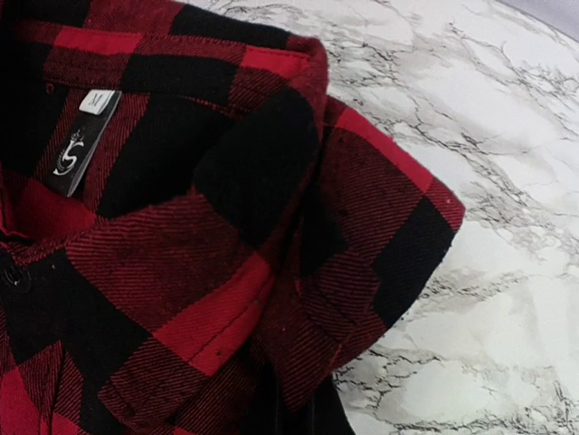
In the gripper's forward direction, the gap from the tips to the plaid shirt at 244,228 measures 25 mm.
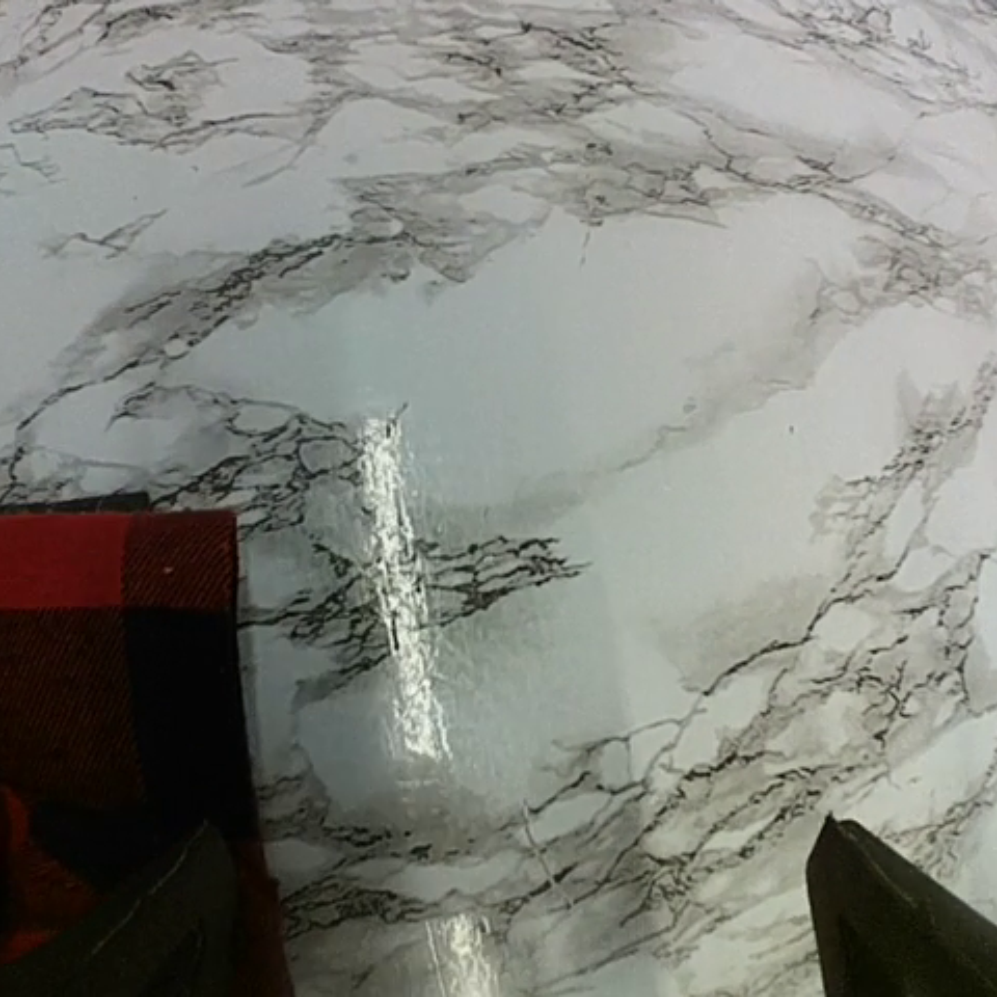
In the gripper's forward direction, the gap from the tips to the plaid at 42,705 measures 10 mm.
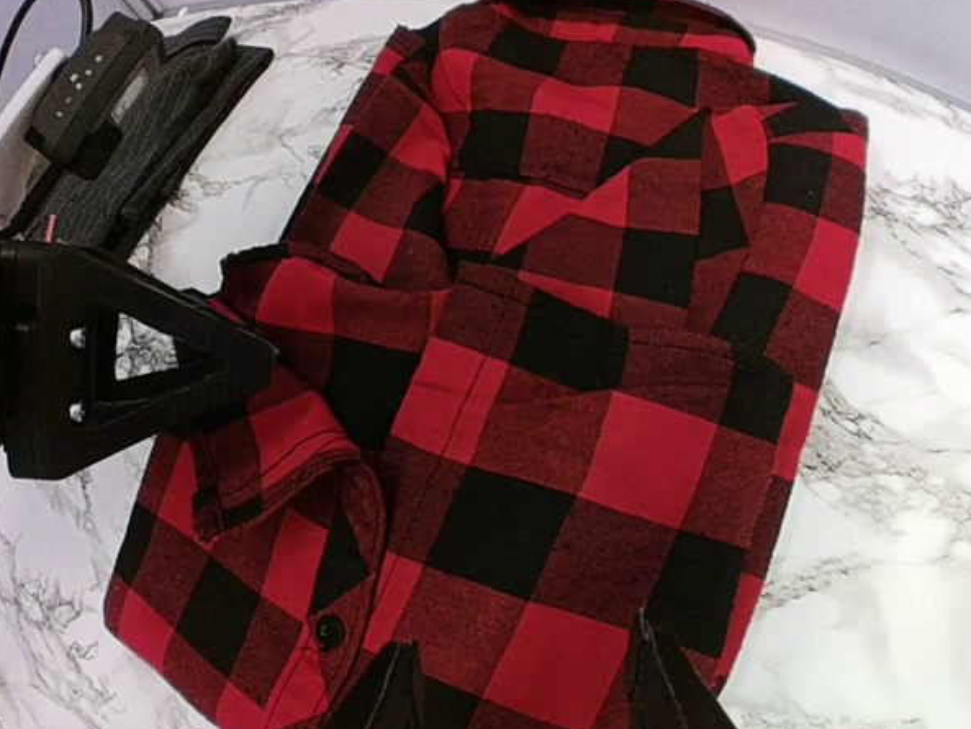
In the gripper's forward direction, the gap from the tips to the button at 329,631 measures 70 mm.
